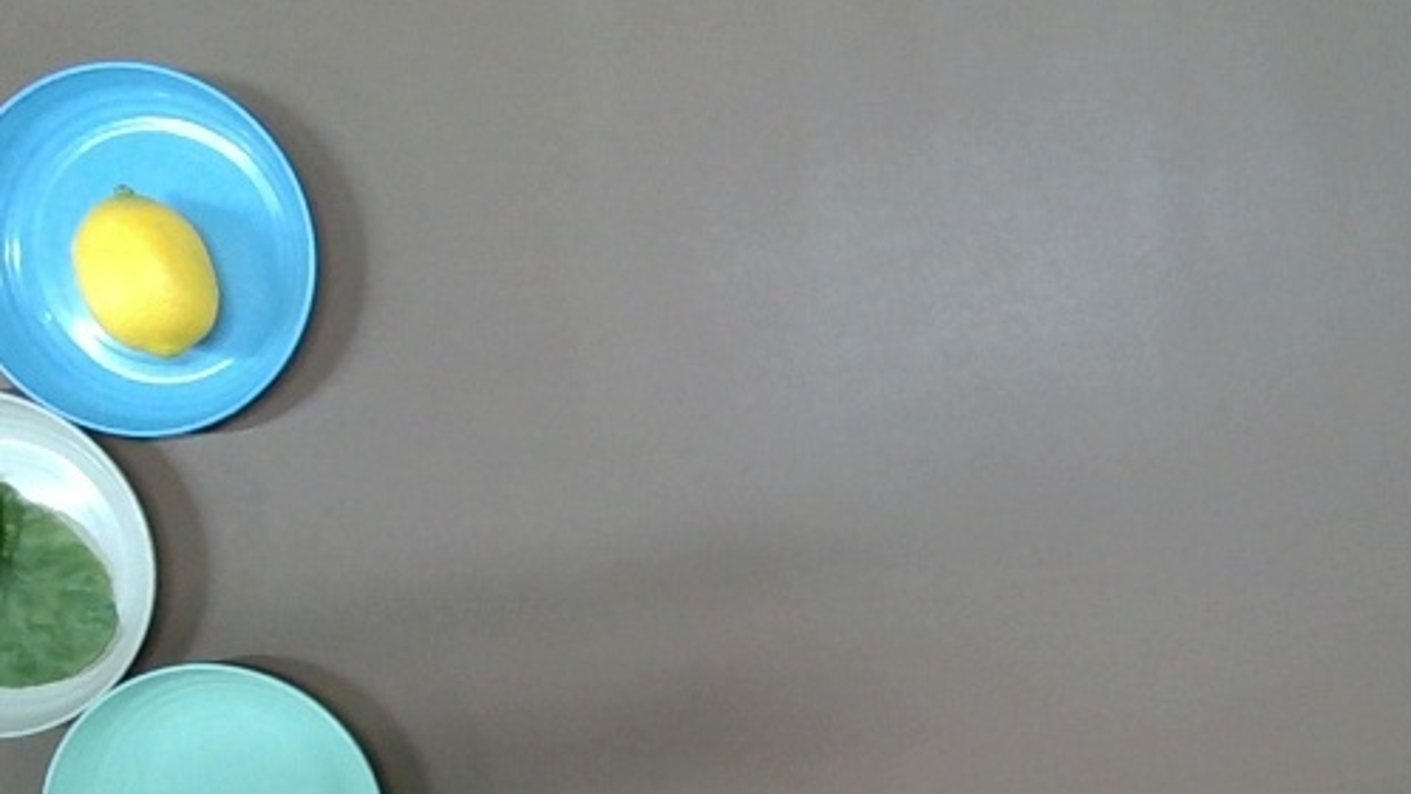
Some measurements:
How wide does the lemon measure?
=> About 66 mm
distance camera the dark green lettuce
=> About 622 mm
